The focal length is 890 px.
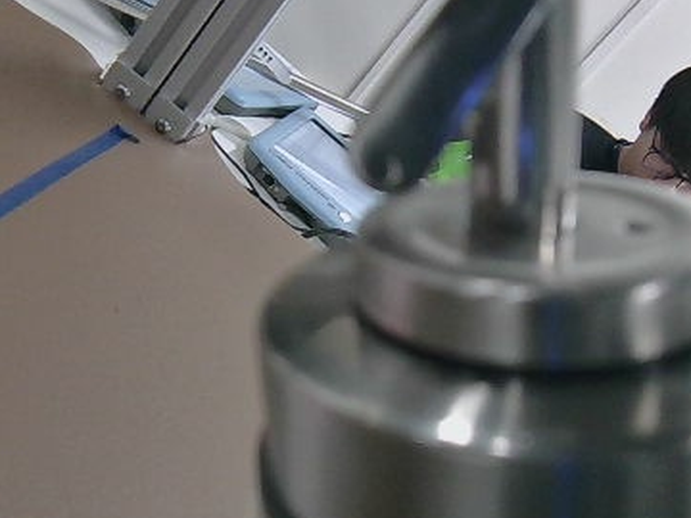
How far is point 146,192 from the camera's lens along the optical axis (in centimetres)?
55.5

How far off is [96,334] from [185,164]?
20.8 cm

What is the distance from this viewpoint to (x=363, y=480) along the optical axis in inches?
8.44

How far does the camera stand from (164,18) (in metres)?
0.584

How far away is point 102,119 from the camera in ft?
1.913

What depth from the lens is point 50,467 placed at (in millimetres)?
353

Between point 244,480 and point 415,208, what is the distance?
0.213 meters

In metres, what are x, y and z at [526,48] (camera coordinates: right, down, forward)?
(0.043, -0.049, 0.210)

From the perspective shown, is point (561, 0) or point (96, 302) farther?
point (96, 302)

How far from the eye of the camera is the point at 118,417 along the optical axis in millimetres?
396

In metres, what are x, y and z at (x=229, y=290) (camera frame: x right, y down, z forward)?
(-0.068, 0.019, 0.534)

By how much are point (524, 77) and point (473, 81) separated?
19 mm

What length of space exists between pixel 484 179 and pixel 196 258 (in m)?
0.334

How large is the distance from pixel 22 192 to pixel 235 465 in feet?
0.588

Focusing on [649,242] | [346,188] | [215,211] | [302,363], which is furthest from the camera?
[346,188]

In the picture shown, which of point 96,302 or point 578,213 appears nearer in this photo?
point 578,213

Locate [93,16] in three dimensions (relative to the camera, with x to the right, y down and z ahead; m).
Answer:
(-0.258, -0.249, 0.969)

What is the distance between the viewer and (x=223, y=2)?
0.575 meters

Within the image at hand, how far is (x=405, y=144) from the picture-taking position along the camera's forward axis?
7.89 inches

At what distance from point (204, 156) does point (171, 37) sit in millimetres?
82

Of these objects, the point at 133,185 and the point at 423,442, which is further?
the point at 133,185

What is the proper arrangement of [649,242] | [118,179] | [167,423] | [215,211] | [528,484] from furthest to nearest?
[215,211]
[118,179]
[167,423]
[649,242]
[528,484]

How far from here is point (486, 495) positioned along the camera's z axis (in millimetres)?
204
